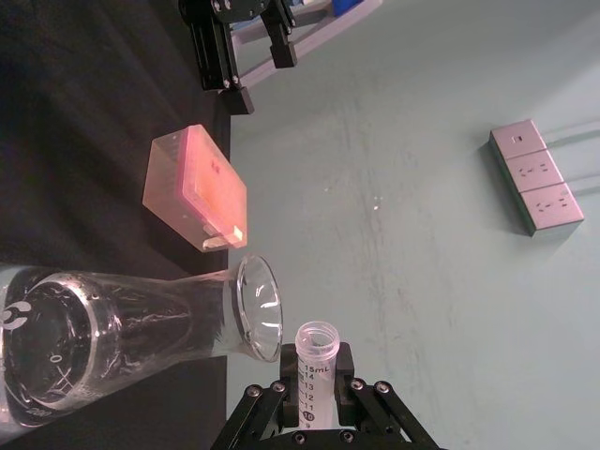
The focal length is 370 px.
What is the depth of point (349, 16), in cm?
53.7
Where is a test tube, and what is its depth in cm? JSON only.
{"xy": [317, 337], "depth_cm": 15.1}
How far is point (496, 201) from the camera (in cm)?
78.2
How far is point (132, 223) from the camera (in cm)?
32.0
